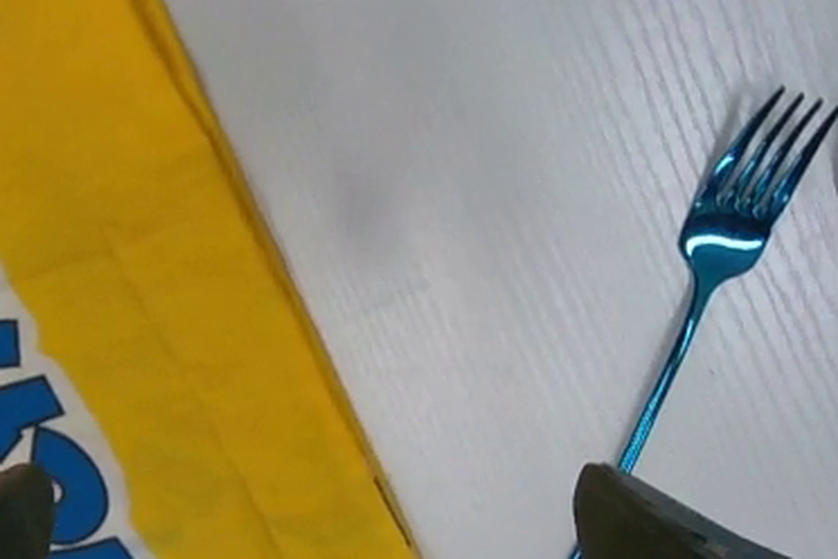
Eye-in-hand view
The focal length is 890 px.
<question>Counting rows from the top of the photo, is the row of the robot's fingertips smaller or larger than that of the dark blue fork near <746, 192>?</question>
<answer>larger</answer>
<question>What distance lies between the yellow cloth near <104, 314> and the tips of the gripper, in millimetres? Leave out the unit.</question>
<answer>171</answer>
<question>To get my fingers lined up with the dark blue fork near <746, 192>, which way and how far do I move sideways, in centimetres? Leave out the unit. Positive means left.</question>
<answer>-12.3</answer>
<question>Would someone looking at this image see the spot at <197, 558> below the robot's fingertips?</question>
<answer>yes</answer>
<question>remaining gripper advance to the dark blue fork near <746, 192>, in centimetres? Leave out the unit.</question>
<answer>11.8</answer>
